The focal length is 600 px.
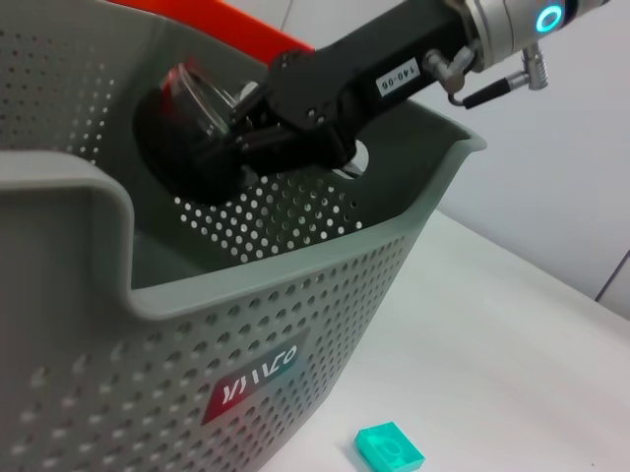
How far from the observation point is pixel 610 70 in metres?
0.778

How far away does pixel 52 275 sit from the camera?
114 millimetres

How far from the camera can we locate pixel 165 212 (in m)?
0.466

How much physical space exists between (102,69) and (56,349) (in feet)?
1.045

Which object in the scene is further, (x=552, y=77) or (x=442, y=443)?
(x=552, y=77)

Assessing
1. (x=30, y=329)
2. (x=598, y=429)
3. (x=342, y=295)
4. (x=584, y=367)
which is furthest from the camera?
(x=584, y=367)

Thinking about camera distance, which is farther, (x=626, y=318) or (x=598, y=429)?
(x=626, y=318)

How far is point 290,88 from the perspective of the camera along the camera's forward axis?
12.77 inches

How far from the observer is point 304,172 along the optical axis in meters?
0.412

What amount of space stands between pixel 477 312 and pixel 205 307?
0.525m

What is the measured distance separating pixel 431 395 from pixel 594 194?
19.54 inches

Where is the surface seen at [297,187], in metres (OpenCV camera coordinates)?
(-0.008, -0.037, 0.416)

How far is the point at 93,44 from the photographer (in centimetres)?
38.7

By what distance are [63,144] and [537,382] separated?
1.447 ft

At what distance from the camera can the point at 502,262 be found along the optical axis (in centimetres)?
81.3

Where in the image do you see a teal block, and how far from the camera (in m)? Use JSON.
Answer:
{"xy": [389, 448], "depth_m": 0.365}

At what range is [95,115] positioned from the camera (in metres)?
0.417

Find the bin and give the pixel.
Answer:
[149,324]

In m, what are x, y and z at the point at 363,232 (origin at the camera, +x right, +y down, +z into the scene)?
(0.022, -0.003, 0.238)
